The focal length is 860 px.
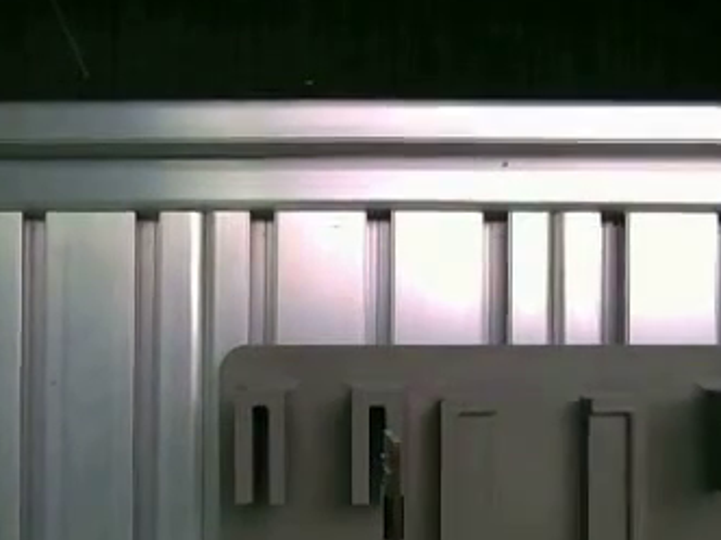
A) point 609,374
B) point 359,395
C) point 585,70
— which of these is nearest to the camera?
point 359,395

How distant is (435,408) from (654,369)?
0.07 m

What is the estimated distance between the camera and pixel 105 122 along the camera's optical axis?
296mm

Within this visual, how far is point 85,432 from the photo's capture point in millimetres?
285

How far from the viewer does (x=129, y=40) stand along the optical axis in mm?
1095

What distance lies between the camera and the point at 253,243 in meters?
0.30

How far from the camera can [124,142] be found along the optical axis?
0.970ft

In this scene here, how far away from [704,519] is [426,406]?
99 mm

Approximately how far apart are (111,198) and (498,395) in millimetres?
145

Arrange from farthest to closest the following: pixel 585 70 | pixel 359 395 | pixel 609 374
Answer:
pixel 585 70, pixel 609 374, pixel 359 395

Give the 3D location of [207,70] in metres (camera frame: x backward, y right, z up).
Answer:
(-1.090, -0.189, 0.243)

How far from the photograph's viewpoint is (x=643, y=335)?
29.0 cm

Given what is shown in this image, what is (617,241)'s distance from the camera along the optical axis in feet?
0.97

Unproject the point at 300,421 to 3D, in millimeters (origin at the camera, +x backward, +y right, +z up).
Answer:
(-280, -20, -50)

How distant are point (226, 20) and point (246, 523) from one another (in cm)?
91.9

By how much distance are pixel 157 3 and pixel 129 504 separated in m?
0.93

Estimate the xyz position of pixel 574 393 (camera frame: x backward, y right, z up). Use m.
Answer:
(-0.281, 0.070, -0.041)

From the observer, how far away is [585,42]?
3.602ft

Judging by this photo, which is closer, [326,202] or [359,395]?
[359,395]

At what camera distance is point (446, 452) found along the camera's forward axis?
269mm

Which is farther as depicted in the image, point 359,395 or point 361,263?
point 361,263

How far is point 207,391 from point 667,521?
158 mm
